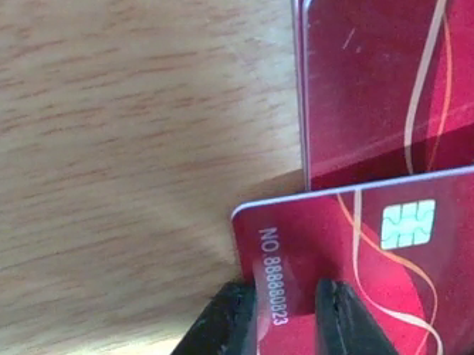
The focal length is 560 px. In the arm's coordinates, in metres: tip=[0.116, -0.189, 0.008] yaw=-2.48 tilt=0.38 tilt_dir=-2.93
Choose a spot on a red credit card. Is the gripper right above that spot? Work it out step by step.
Red credit card: at (415, 263)
Going straight down, the gripper lands at: (283, 305)
Offset right in the picture: about 0.024 m
Offset up in the picture: about 0.006 m
Picture right, in the arm's axes = (cos(yaw), sin(yaw)) = (cos(-2.48), sin(-2.48)) = (-0.789, -0.614)
Picture up, in the arm's axes = (-sin(yaw), cos(yaw)) = (0.614, -0.789)
Move = offset right * picture right + offset up * picture up = 0.024 * (-0.789, -0.614) + 0.006 * (0.614, -0.789) = (-0.015, -0.019) m
Goal = tip + move = (0.116, -0.189) + (-0.015, -0.019) = (0.101, -0.208) m
Distance to move = sqrt((-0.015)^2 + (-0.019)^2) = 0.024 m
Lined up (within 0.02 m)? 0.024 >= 0.02, so no
